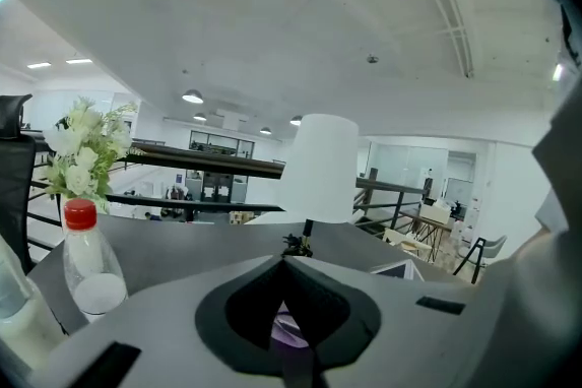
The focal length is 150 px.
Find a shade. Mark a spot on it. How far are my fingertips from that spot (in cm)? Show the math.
Where the fingertips would meet: at (295, 248), depth ≈ 11.0 cm
Shade: at (317, 184), depth ≈ 23.4 cm
Ahead = object depth - fingertip depth = 23.4 - 11.0 = 12.4 cm
Right of the fingertips ≈ 4.3 cm
Down from the fingertips ≈ -4.3 cm
Distance = √(ahead² + right² + down²) = √(12.4² + 4.3² + (-4.3)²) = 13.8 cm
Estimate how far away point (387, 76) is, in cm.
278.6
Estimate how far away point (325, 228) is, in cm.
73.8
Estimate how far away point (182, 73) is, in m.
3.360
